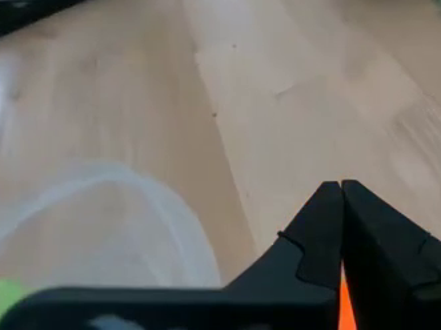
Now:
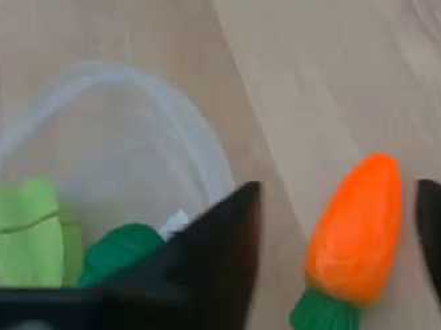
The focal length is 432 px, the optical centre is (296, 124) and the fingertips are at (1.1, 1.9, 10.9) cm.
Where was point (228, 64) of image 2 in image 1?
[225, 173]
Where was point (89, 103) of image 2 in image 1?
[81, 205]
